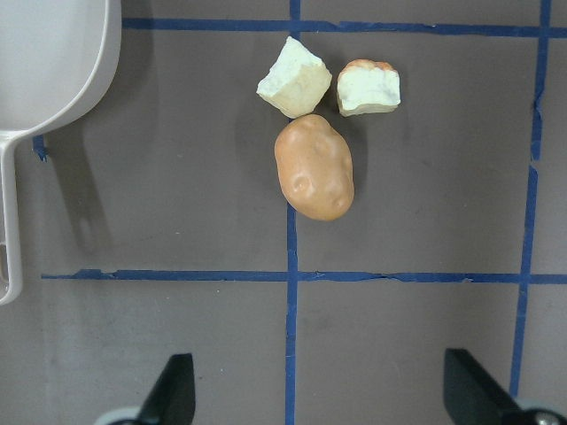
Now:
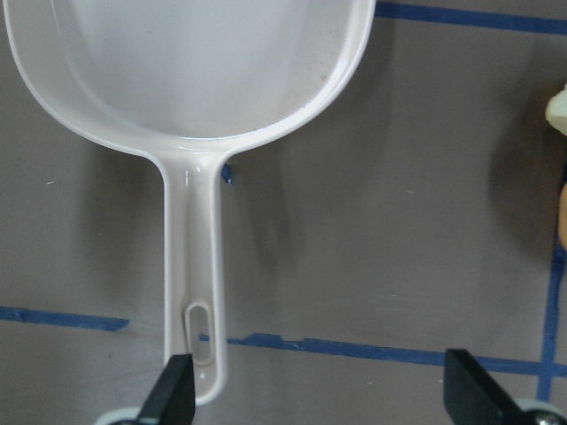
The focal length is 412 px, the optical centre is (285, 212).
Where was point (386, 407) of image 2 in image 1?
[182, 314]
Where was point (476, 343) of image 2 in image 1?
[240, 261]
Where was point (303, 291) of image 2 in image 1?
[112, 235]
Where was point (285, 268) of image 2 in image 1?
[97, 220]
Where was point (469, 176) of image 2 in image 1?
[221, 141]
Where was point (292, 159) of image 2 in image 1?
[91, 139]
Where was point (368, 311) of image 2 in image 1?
[161, 245]
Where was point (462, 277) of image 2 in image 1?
[225, 215]
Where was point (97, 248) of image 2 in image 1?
out of view
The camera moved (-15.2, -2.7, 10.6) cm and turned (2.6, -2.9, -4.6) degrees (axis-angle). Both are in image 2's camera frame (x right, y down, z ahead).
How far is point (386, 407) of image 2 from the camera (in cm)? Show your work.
Match in image 1: (182, 314)
Lens distortion: small
With the camera's turn undone = (182, 314) rotated by (-2.6, 2.9, 4.6) degrees = (194, 325)
Parallax in x = 194 - 386 = -192 px
Pixels from centre = 194 - 285 = -91 px
Depth = (focal length * move right - pixels from centre * move ahead) / parallax = (412 * (-15.2) - (-91) * 10.6) / (-192) = (-6262.4 - (-964.6)) / (-192) = -5297.8 / (-192) = 27.6 cm
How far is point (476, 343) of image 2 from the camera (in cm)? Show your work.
Match in image 1: (240, 261)
Lens distortion: small
With the camera's turn undone = (240, 261) rotated by (-2.6, 2.9, 4.6) degrees = (256, 277)
Parallax in x = 256 - 476 = -220 px
Pixels from centre = 256 - 285 = -29 px
Depth = (focal length * move right - pixels from centre * move ahead) / parallax = (412 * (-15.2) - (-29) * 10.6) / (-220) = (-6262.4 - (-307.4)) / (-220) = -5955 / (-220) = 27.1 cm
